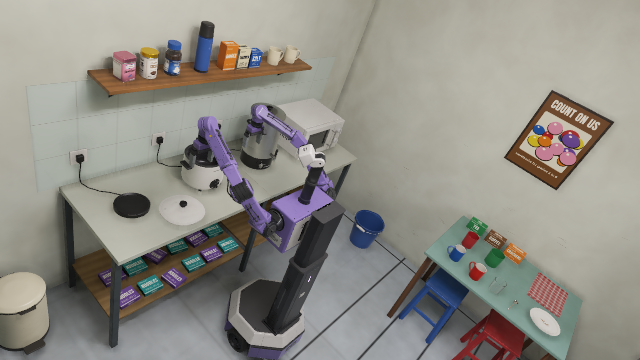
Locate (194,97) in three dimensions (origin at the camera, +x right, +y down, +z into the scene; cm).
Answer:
(-75.7, -49.8, 243.7)

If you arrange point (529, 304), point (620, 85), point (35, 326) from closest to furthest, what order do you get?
point (35, 326), point (620, 85), point (529, 304)

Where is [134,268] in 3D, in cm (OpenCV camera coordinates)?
(-115.3, 55.0, 251.1)

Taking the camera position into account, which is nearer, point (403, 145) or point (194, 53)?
point (194, 53)

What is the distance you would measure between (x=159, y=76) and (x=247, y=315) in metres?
1.483

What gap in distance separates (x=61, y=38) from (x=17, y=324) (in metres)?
1.445

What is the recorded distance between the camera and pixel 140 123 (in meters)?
2.256

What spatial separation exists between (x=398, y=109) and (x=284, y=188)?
1.306 meters

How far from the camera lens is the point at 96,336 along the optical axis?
2.366 meters

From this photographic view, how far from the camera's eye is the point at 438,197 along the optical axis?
3.396 meters

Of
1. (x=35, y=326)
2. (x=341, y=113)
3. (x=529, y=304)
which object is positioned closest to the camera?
(x=35, y=326)

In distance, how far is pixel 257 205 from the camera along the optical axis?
184.1 cm

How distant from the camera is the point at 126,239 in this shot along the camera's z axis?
1.990m

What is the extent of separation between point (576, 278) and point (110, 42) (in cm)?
327.0

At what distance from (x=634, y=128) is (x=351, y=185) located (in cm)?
222.3

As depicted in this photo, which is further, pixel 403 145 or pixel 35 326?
pixel 403 145

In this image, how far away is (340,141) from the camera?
12.735 ft

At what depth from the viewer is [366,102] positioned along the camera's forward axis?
11.732 feet

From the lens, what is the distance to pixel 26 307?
79.40 inches

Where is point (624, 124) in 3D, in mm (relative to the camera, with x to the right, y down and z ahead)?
(1860, -339, 2468)

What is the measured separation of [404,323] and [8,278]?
2593 mm

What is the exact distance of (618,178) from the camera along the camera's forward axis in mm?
2565
